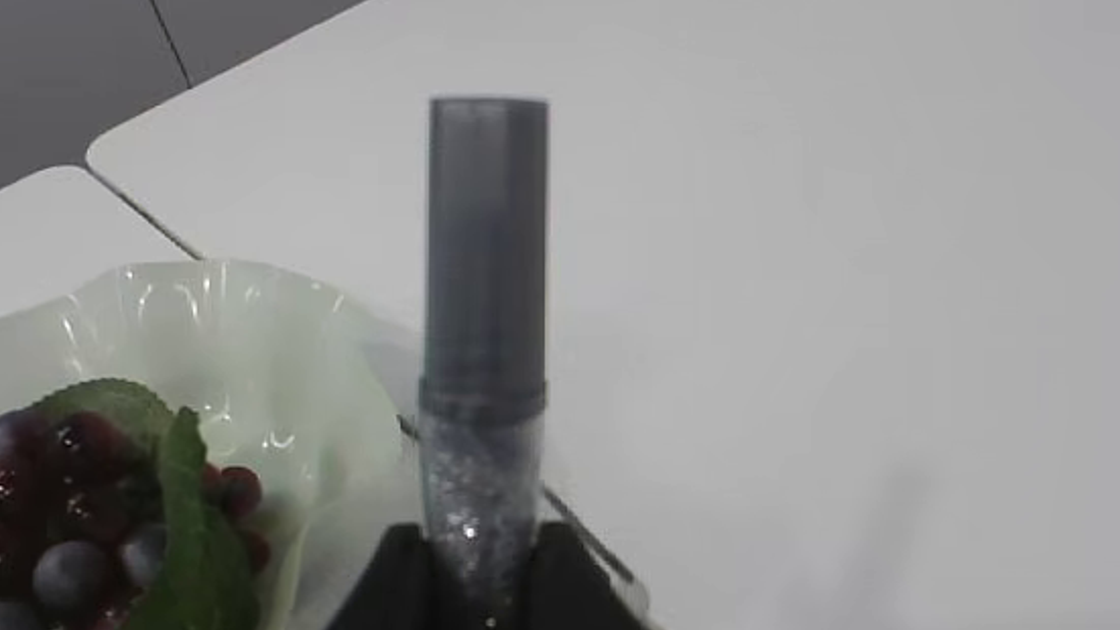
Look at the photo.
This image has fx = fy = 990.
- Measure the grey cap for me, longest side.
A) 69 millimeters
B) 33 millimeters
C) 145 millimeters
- B)
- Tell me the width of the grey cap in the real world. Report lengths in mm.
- 12 millimeters
